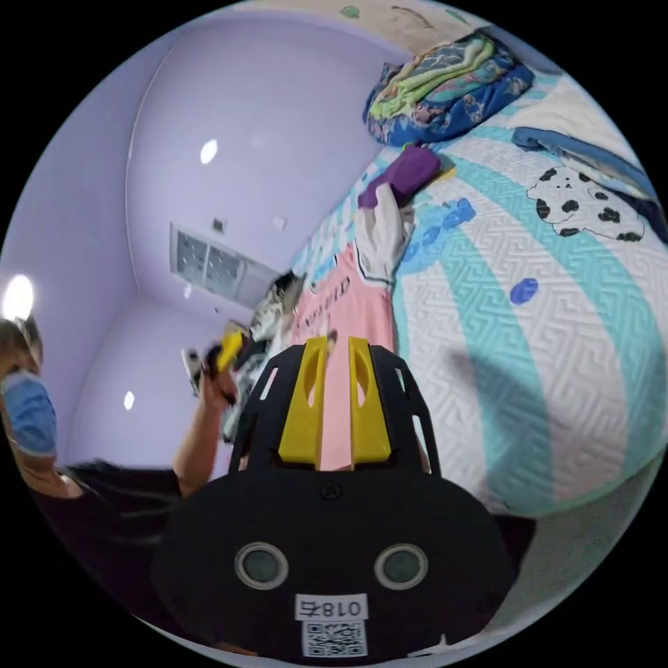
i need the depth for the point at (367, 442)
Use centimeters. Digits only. 6.3
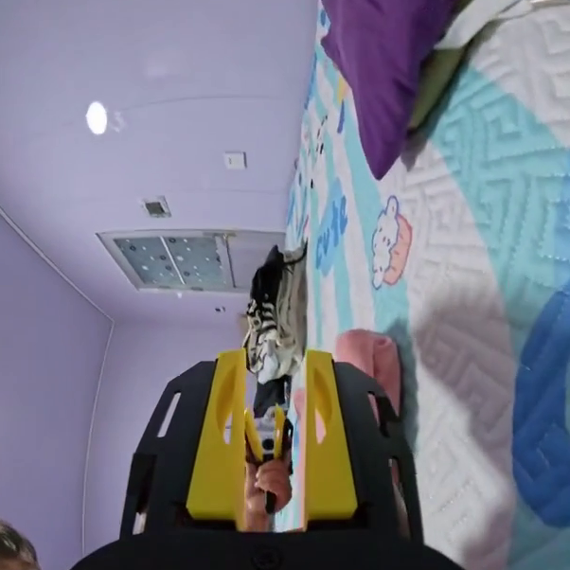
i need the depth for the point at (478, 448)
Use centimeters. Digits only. 7.4
